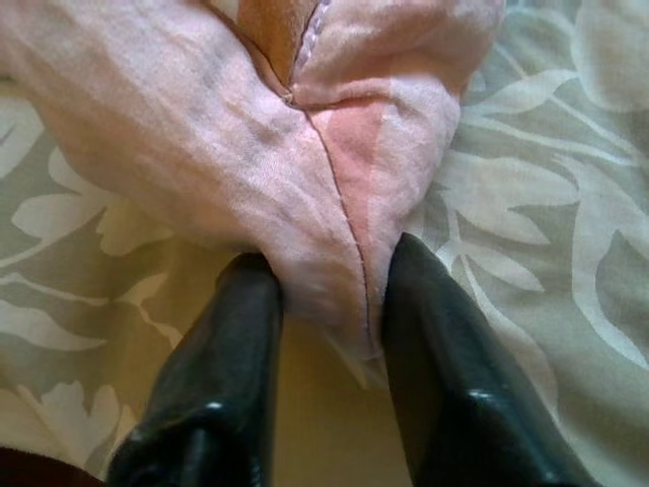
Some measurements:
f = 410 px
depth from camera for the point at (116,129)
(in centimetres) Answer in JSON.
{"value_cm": 7.4}
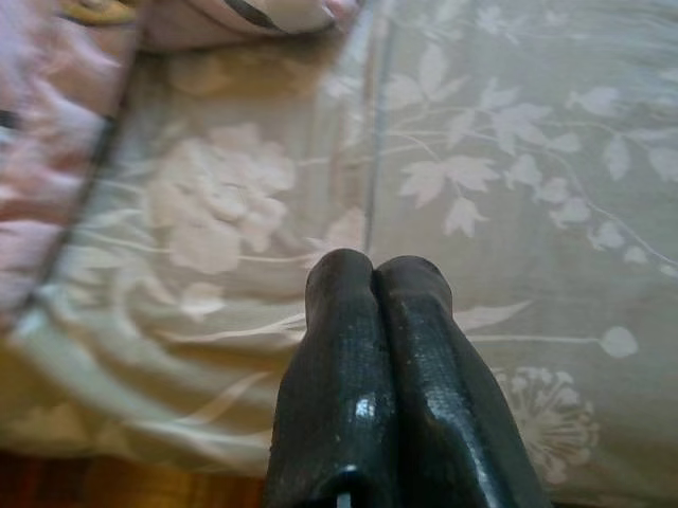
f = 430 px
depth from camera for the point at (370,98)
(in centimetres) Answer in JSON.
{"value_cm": 34.2}
